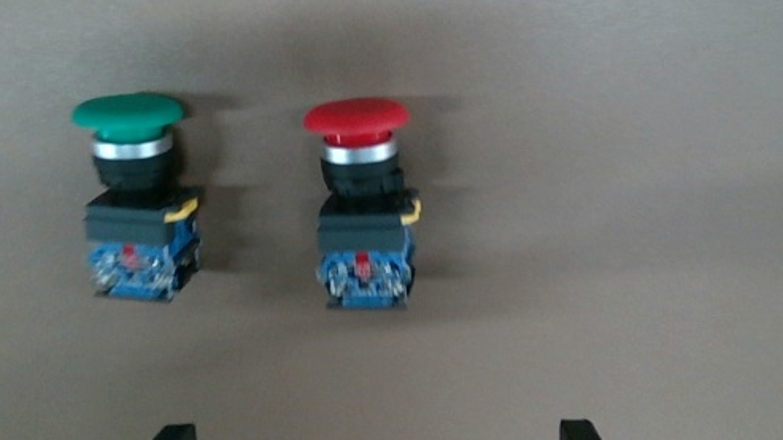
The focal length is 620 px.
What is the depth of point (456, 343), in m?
0.28
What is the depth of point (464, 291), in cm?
27.3
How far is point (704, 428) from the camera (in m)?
0.29
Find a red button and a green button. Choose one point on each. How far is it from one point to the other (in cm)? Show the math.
Red button: pixel (358, 123), depth ≈ 21.9 cm
Green button: pixel (135, 118), depth ≈ 22.8 cm
Difference across the image ≈ 8.4 cm
Depth difference = 22.8 - 21.9 = 0.9 cm
Straight-line distance = √(difference across the image² + depth difference²) = √(8.4² + 0.9²) = 8.4 cm
